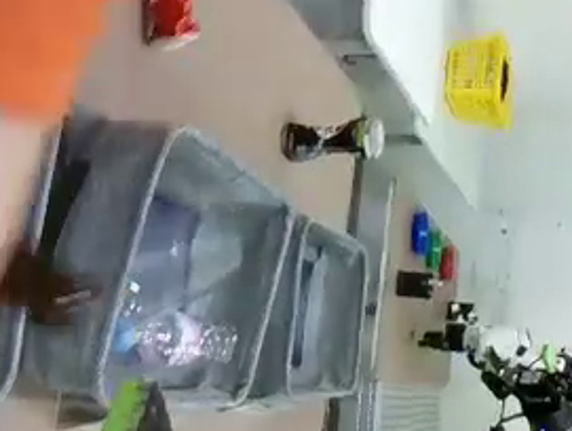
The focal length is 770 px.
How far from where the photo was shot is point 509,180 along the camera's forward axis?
371.5cm

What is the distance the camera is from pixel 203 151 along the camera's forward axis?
0.623 m

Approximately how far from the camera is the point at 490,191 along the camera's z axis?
3746 millimetres

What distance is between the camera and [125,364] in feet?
2.341

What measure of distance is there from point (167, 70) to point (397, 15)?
0.986m

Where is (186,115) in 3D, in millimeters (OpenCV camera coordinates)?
(-106, -106, 810)

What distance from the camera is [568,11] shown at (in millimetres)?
2682

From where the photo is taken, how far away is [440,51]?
209.5 cm

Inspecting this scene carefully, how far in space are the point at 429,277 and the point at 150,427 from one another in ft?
7.454

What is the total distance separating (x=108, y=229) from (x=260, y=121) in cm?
45.6

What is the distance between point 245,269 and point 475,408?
292.1 cm

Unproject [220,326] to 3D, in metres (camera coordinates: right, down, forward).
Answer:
(-0.070, 0.118, 0.811)

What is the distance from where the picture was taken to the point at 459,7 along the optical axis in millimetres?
2628

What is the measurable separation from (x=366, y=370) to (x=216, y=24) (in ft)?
4.755

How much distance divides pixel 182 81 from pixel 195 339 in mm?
268

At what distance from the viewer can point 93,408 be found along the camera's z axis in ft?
2.216

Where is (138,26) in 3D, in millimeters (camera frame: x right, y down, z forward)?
(-143, -179, 711)

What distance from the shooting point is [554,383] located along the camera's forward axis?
1.028m
